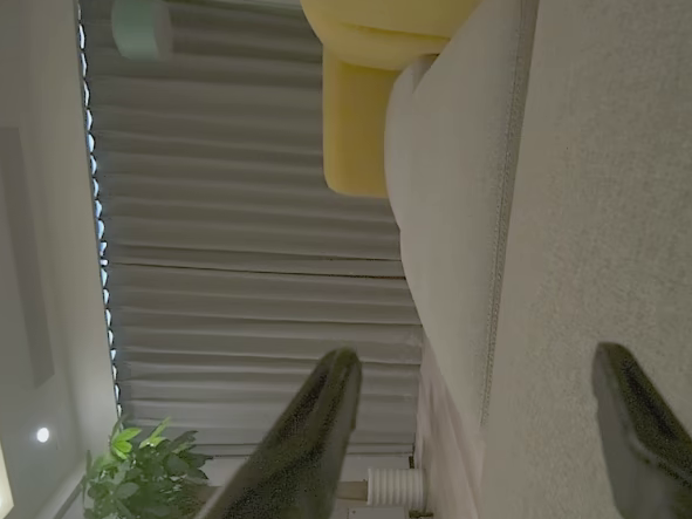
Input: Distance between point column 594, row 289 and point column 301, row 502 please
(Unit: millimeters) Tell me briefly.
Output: I get 174 mm.
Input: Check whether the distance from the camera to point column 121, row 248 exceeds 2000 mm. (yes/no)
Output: yes
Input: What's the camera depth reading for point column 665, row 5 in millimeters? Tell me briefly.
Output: Point column 665, row 5 sits about 182 mm away.
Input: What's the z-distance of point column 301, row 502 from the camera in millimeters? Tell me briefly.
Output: Approximately 79 mm.
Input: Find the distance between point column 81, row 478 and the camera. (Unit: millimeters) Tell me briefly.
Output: Close to 4098 mm.
